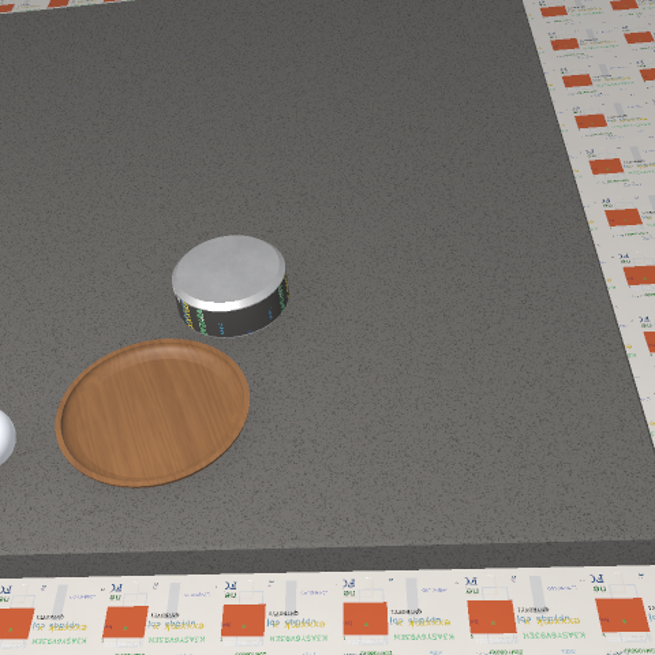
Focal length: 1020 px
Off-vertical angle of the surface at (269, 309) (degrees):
0
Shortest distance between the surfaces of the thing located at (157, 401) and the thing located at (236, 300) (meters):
0.013
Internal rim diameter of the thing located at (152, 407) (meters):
0.127
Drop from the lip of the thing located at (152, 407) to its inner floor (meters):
0.008
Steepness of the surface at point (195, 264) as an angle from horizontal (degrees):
0
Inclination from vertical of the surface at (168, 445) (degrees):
90
